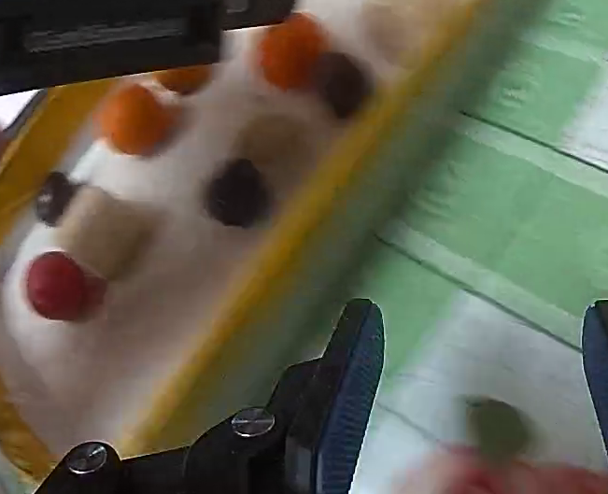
The estimated distance from the spot at [27, 113] to the red fruit at [57, 286] is 0.180 metres.
Of the red fruit at [57, 286] and the spot at [569, 477], the lower depth value goes to the spot at [569, 477].
The distance from the camera to the spot at [536, 89] exceeds that to the spot at [434, 359] by 0.026 metres.
Of the spot at [27, 113] and the spot at [63, 169], the one with the larger depth is the spot at [27, 113].
The estimated depth of the spot at [439, 433] from the camera is 0.162 metres.
The distance separating the spot at [569, 477] and the spot at [203, 274] is roughly 0.152 metres.
